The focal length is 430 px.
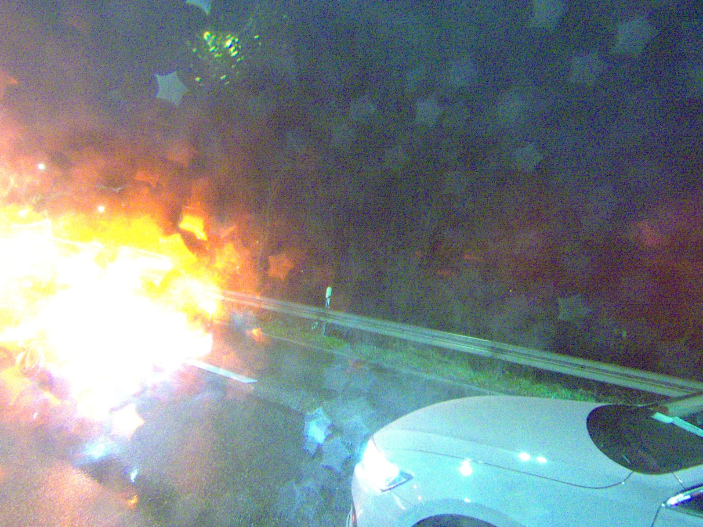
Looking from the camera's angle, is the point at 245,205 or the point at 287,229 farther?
the point at 287,229

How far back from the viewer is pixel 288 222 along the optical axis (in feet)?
58.7

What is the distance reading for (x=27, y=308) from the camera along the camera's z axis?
4408 millimetres

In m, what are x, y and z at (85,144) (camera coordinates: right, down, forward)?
(-20.86, -8.95, 34.05)

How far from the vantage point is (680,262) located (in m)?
12.9

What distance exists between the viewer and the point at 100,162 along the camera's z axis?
112ft

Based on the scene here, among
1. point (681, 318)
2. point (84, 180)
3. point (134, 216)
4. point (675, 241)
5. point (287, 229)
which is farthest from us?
point (84, 180)

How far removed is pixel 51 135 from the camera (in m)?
37.4

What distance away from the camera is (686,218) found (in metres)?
13.0

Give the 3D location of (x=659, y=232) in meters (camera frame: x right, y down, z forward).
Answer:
(9.52, -0.93, 13.48)

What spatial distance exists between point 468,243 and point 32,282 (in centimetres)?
1096

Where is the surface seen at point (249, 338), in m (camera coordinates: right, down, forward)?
(-2.21, 1.58, 9.38)

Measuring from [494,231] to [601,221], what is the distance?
12.1m

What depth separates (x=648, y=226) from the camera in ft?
44.7

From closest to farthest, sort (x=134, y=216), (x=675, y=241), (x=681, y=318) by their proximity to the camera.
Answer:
1. (x=681, y=318)
2. (x=675, y=241)
3. (x=134, y=216)

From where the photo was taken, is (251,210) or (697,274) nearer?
(697,274)

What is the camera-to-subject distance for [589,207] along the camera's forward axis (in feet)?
85.7

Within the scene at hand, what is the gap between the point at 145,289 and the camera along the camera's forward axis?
176 inches

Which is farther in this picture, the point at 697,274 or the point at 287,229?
the point at 287,229

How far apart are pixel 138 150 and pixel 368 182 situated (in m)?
35.1

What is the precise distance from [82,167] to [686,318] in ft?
132

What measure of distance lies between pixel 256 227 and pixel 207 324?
11.2 metres

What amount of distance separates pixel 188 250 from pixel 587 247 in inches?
823
